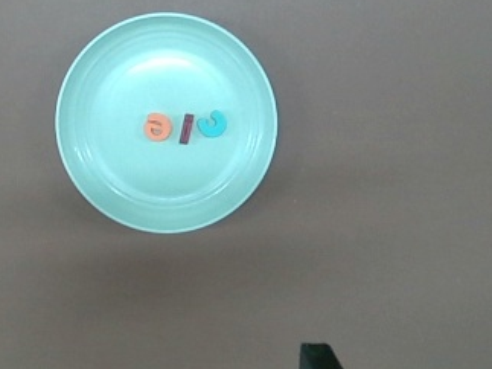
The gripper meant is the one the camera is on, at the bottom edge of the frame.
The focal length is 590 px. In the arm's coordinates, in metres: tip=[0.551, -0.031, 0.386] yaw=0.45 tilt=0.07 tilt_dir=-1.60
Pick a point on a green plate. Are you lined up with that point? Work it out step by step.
Green plate: pixel (168, 64)
Going straight down, the gripper lands at: (167, 138)
Offset right in the image ~ 0.001 m
Offset up in the image ~ 0.067 m
Image right, in the arm's axes = (cos(yaw), sin(yaw)) = (cos(0.45), sin(0.45)) = (0.900, 0.435)
Image up, in the arm's axes = (-sin(yaw), cos(yaw)) = (-0.435, 0.900)
Move = offset right * image right + offset up * image up = 0.001 * (0.900, 0.435) + 0.067 * (-0.435, 0.900) = (-0.028, 0.061) m
New position = tip + move = (0.551, -0.031) + (-0.028, 0.061) = (0.523, 0.030) m
Distance to move = sqrt((-0.028)**2 + 0.061**2) = 0.067 m
Lined up (within 0.02 m)? 0.067 >= 0.02, so no
